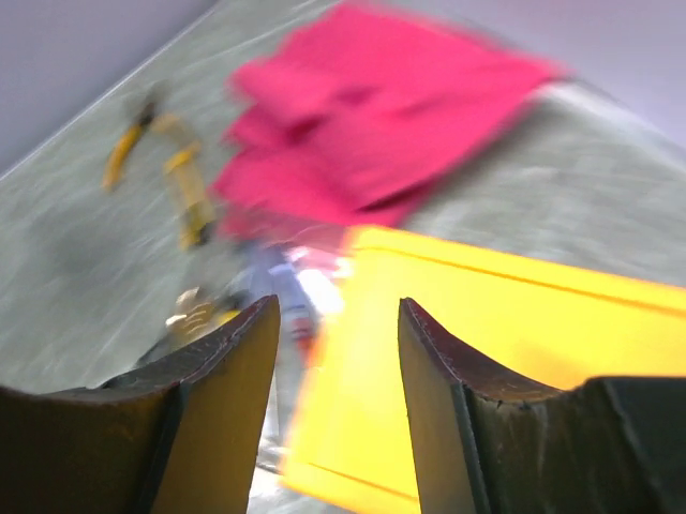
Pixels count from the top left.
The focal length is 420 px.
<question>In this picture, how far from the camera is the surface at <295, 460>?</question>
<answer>23 cm</answer>
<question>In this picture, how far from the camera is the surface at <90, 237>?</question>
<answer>49 cm</answer>
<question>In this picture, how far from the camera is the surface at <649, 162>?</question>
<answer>43 cm</answer>
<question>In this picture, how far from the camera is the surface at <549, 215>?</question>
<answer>42 cm</answer>
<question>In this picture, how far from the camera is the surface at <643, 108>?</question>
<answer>43 cm</answer>
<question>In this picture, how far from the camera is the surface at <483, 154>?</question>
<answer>46 cm</answer>
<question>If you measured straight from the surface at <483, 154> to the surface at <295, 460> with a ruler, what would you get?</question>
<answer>36 cm</answer>
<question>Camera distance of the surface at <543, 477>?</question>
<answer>4 cm</answer>
